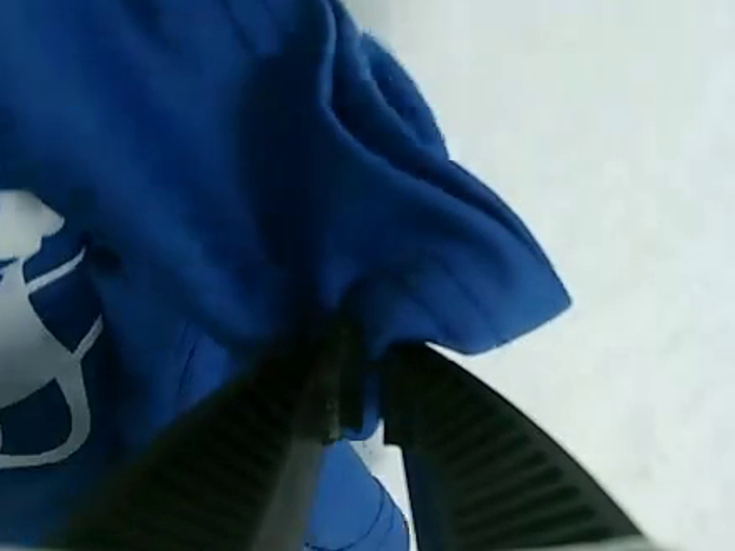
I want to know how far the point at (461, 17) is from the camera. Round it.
18 cm
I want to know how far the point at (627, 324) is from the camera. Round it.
20 cm
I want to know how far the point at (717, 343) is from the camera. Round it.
20 cm
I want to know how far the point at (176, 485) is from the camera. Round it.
9 cm
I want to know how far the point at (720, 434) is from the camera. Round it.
20 cm
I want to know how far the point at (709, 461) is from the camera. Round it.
21 cm
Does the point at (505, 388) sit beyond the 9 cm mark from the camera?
Yes
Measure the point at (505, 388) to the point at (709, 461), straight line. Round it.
6 cm
